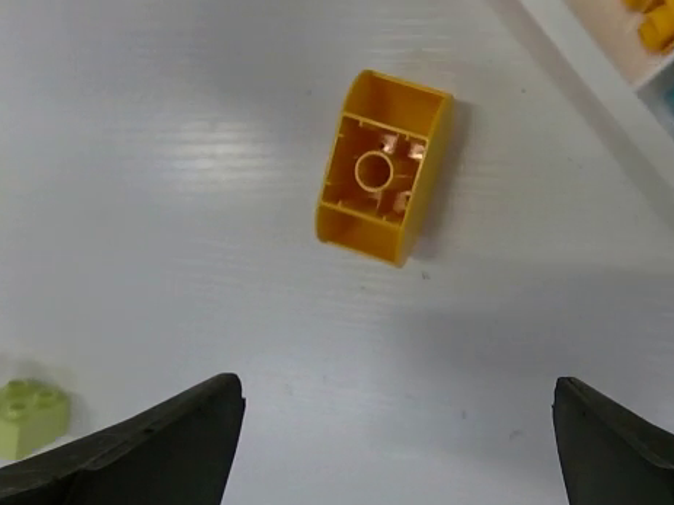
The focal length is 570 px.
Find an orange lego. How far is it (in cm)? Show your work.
Location: (393, 131)
Opposite edges: (355, 251), (408, 83)
Size in the image = sqrt((408 - 355)**2 + (251 - 83)**2) = 176 px
Physical size ~ 6.1 cm
Depth = focal length * physical size / size in the image = 570 * 6.1 / 176 = 19.8 cm
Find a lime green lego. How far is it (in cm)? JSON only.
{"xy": [8, 422], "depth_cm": 25.1}
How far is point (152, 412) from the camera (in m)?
0.11
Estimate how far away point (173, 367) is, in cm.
26.5
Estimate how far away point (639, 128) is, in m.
0.12
